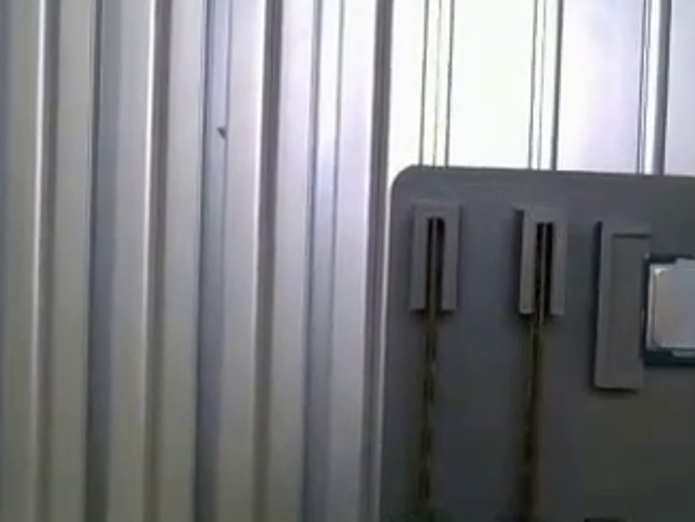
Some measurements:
Q1. At what distance from the camera does the spot at pixel 314,197 appear? No need to be exact.
A1. 31 cm

Q2. What is the depth value of the spot at pixel 269,442? No need to be exact.
A2. 31 cm

Q3. What is the distance between the spot at pixel 314,307 and the spot at pixel 58,422, measured point to point? No need to be exact.
A3. 10 cm

Q4. What is the depth value of the spot at pixel 314,307? No need to be exact.
A4. 31 cm

